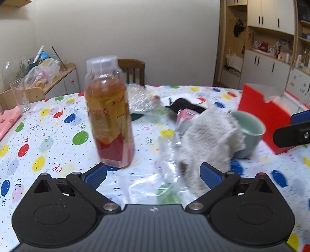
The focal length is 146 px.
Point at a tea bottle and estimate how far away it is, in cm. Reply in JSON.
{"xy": [110, 116], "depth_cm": 19.6}
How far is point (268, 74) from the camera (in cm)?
160.4
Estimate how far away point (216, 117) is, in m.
0.229
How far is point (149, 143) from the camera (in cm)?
31.5
